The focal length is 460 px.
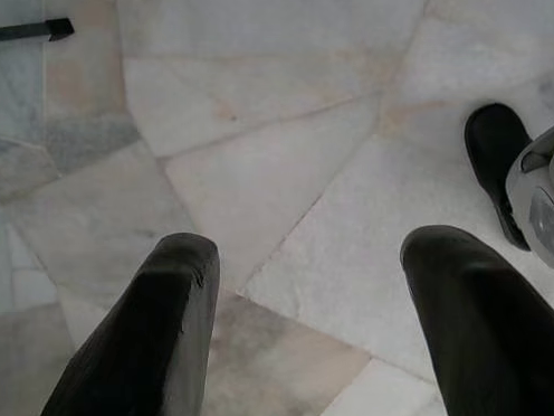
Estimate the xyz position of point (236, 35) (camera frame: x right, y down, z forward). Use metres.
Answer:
(-0.055, -0.234, 0.626)

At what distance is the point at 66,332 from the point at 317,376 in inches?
19.14

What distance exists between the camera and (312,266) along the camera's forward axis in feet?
2.25

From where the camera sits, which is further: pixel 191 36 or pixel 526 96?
pixel 191 36

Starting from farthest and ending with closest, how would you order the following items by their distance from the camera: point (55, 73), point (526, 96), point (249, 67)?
point (55, 73)
point (249, 67)
point (526, 96)

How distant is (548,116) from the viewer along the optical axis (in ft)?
1.86

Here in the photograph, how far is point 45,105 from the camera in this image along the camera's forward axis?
72.8 cm

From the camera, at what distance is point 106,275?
2.607 ft

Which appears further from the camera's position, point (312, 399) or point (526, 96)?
point (312, 399)

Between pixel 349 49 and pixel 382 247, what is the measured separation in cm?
27.5

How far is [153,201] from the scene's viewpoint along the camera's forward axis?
72.6cm

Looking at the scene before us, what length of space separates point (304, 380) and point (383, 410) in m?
0.14

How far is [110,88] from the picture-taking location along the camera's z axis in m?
0.69

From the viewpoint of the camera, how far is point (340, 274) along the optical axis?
0.68 m

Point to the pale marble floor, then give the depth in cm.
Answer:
(257, 122), 65.1 cm

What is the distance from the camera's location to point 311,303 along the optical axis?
701 millimetres

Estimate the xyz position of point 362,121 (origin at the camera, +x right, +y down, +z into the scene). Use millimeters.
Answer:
(116, -116, 618)

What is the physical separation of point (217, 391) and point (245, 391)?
0.176 feet
